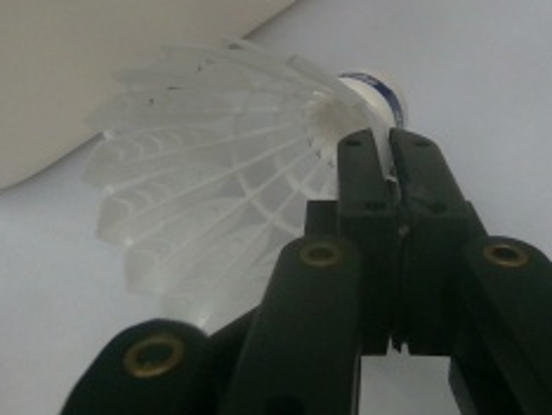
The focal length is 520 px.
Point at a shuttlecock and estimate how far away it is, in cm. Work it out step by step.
Pixel: (213, 173)
Endpoints: (126, 265), (293, 57)
Size in the image = √((293 − 126)² + (265 − 57)²) = 267 px
Actual size ≈ 8.0 cm
Distance from the camera = focal length × actual size / size in the image = 520 × 8.0 / 267 = 15.6 cm
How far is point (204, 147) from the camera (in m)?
0.157
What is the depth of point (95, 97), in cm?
17.3
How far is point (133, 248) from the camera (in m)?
0.153
